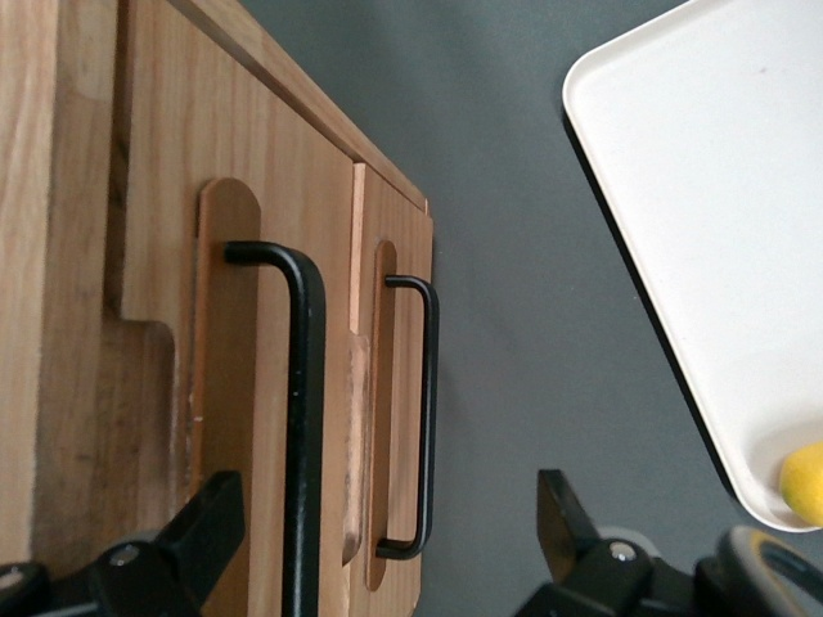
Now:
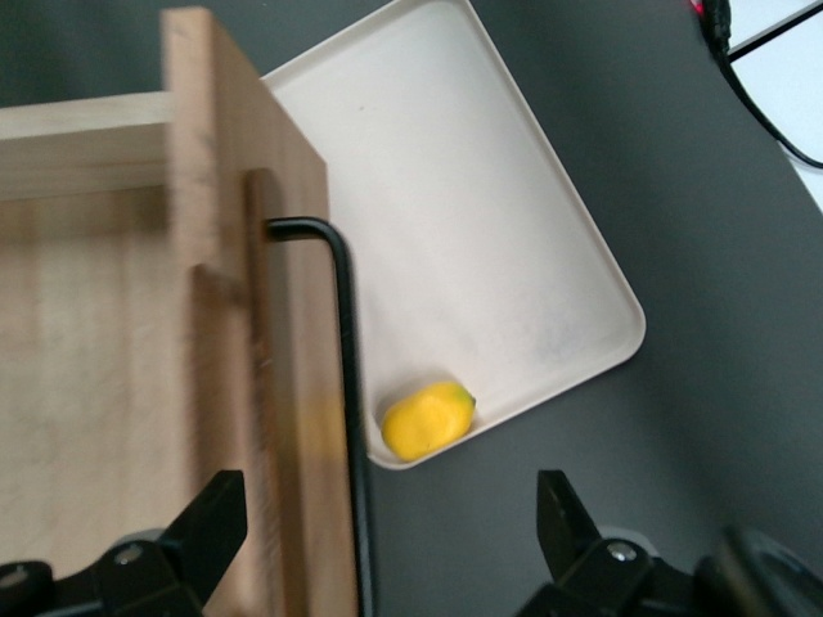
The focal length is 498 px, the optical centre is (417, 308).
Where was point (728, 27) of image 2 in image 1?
out of view
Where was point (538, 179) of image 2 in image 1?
out of view
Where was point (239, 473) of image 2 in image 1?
on the gripper
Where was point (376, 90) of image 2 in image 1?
[787, 47]
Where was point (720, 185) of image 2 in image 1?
out of view
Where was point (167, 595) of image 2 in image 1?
on the gripper
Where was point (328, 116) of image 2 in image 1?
[713, 80]
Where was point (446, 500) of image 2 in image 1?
out of view
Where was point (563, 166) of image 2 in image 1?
out of view
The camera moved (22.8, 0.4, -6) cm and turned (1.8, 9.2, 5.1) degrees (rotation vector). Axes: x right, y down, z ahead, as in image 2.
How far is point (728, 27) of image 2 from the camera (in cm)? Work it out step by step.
In image 1: out of view, so can't triangulate
Depth ≈ 41.6 cm
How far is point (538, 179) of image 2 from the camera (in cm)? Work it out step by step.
In image 1: out of view, so can't triangulate
Depth ≈ 43.8 cm
